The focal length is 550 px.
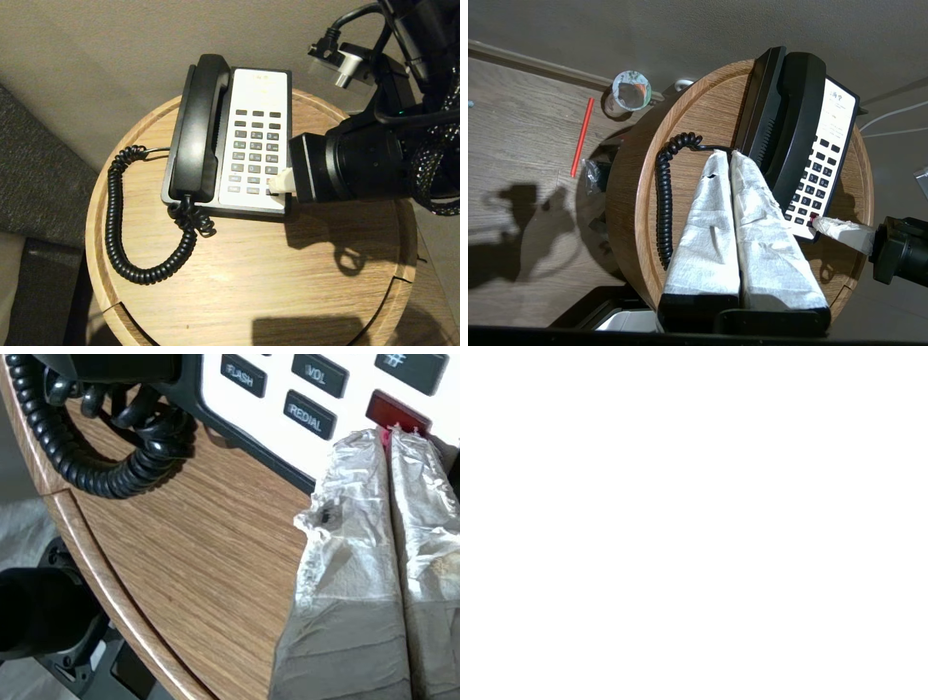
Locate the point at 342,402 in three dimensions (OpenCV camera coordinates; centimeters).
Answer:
(2.6, -2.8, 12.2)

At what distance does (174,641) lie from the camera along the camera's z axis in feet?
0.886

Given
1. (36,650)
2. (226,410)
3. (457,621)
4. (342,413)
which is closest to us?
(457,621)

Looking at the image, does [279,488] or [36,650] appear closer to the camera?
[279,488]

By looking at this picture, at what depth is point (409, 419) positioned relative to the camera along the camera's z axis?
11.3 centimetres

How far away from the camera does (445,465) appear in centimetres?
11.2

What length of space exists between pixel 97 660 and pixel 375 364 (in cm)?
54.5

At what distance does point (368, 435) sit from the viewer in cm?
11.6

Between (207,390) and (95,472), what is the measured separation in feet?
0.357

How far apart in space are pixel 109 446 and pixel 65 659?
1.339ft

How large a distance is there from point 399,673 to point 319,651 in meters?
0.011

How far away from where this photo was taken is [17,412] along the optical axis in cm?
28.8

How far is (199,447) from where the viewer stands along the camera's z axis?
0.213 metres

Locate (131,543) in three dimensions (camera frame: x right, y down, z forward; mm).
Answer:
(-45, 7, 269)

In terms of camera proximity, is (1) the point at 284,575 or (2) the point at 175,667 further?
(2) the point at 175,667

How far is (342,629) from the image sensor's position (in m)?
0.077

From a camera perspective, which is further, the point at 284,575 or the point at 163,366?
the point at 284,575

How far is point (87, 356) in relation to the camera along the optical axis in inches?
5.59

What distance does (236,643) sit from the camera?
23.7 cm

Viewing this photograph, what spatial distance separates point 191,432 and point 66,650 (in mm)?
446

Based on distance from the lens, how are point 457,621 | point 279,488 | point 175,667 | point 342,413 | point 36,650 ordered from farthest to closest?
point 36,650, point 175,667, point 279,488, point 342,413, point 457,621

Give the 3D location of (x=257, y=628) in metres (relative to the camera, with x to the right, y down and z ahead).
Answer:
(0.012, 0.041, 0.224)
